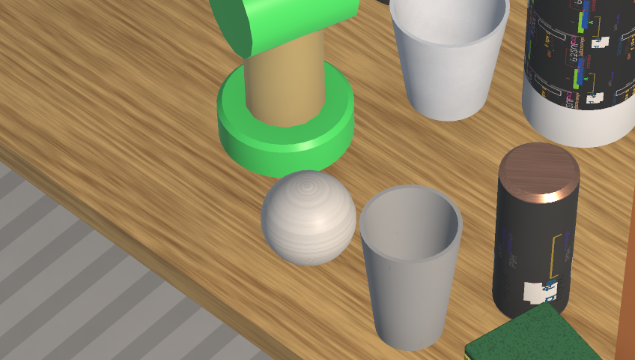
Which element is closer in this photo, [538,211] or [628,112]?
[538,211]

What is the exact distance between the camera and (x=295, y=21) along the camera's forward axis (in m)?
1.707

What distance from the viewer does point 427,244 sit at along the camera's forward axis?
1695mm

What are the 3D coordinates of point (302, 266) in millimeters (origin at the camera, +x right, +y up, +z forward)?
(-10, -61, 1758)

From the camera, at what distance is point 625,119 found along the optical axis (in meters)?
1.820

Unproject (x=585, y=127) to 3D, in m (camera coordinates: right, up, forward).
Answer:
(0.193, 0.038, 1.811)

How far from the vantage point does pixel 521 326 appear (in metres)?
1.673

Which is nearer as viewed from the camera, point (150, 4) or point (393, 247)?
point (393, 247)

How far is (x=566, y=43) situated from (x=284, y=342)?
28.7cm

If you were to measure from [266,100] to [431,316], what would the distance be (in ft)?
0.695

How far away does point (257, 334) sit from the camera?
1.733 m

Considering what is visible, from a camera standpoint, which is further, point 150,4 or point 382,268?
point 150,4

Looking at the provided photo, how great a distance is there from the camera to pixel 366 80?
1.876 m

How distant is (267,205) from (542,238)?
20.0cm

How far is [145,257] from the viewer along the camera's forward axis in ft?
5.862

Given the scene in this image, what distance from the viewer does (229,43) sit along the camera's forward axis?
1.748 m

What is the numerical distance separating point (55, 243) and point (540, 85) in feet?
3.465
